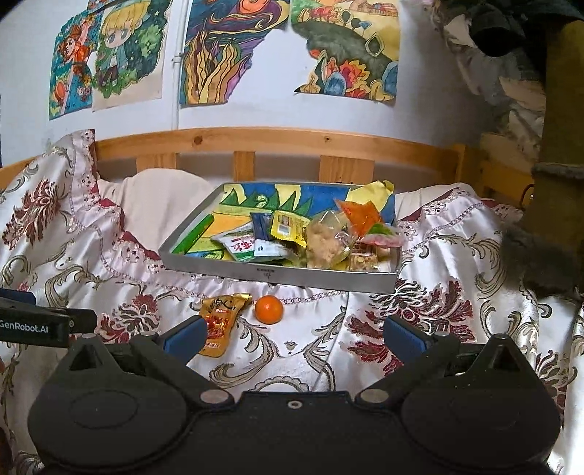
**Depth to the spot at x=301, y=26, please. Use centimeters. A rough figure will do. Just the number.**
46

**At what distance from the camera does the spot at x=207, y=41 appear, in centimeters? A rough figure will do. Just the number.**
48

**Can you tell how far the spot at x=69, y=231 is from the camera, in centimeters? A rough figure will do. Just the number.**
39

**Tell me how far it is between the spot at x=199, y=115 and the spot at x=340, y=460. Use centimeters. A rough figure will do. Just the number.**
69

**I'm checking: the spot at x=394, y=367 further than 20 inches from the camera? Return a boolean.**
false

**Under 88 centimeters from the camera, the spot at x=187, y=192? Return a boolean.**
true

